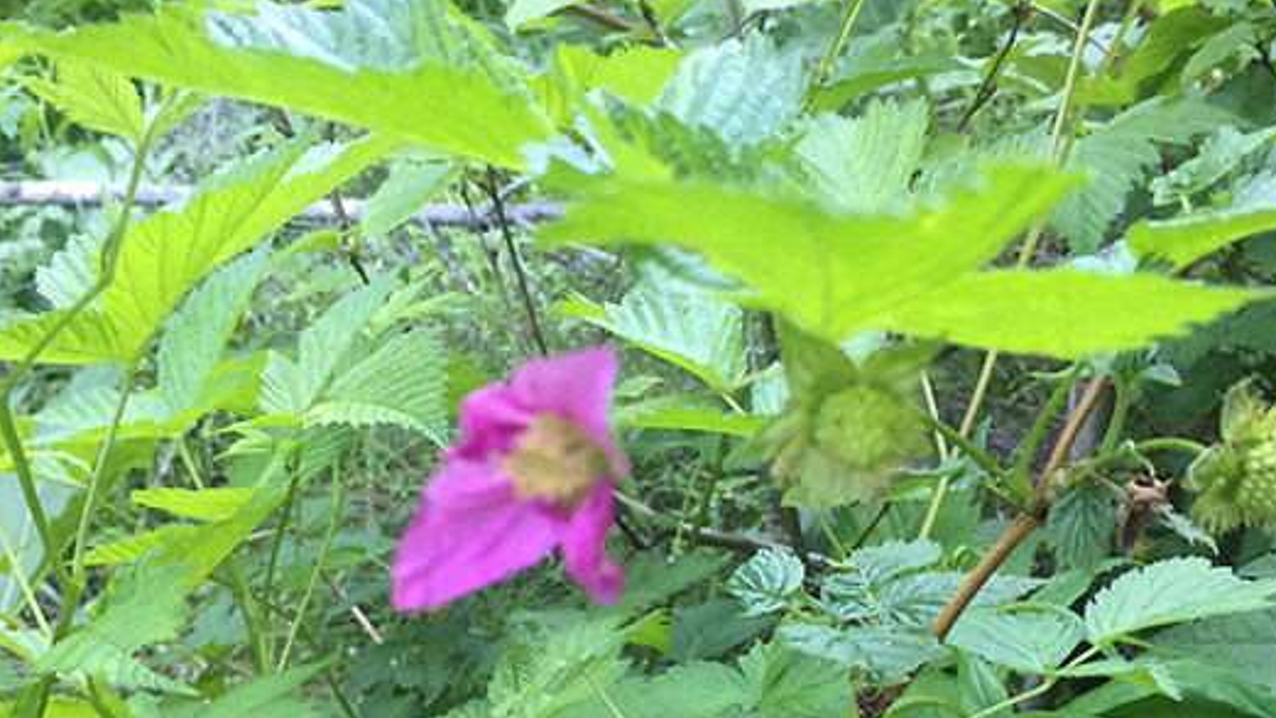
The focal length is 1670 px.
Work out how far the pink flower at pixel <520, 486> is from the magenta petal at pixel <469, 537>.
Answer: Straight line: 10 mm.
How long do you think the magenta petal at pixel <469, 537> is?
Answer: 24 mm, roughly.
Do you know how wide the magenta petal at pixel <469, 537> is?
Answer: I'd put it at 17 mm.
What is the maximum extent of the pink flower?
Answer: 44 mm, roughly.
